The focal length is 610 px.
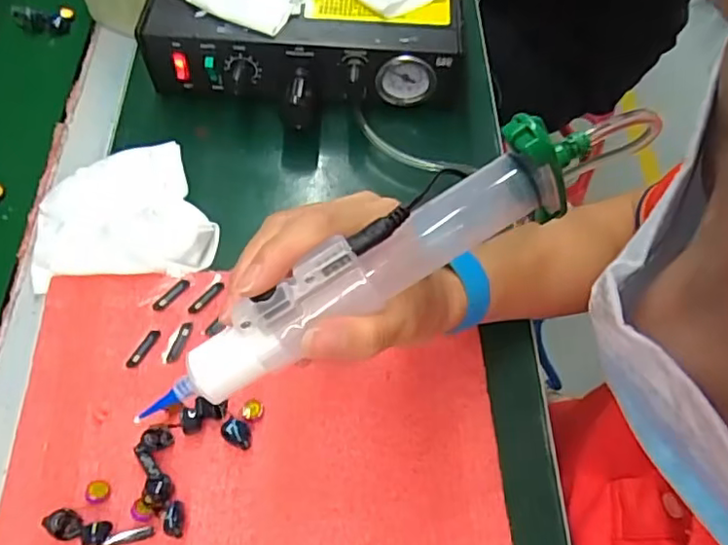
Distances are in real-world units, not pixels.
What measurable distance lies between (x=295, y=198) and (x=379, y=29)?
0.447ft

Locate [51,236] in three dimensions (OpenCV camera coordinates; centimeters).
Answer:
(-20.8, -2.4, 40.4)

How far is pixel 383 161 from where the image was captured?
0.461m

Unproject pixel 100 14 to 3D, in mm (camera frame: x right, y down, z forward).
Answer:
(-221, -216, 508)

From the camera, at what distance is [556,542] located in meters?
0.328

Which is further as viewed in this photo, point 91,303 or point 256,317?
point 91,303

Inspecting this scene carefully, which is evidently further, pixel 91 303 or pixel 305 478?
pixel 91 303

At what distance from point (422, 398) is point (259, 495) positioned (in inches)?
4.17

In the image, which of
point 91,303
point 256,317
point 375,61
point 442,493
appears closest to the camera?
point 256,317

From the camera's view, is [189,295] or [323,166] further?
[323,166]

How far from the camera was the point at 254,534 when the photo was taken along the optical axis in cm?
31.6

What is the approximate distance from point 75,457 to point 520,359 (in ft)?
0.860

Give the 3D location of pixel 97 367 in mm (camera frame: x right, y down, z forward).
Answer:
(-157, 56, 358)

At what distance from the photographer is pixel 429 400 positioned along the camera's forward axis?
0.355 metres

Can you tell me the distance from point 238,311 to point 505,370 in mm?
197

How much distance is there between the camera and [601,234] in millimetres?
363

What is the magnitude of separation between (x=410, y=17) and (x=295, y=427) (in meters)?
0.302

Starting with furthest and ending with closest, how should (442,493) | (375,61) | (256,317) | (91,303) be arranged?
(375,61) → (91,303) → (442,493) → (256,317)

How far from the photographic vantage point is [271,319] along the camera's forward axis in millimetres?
233

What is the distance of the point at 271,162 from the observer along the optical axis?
45.5 cm

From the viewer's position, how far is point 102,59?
503 millimetres

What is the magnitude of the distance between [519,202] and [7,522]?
303 mm

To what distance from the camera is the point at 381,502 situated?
1.072 ft
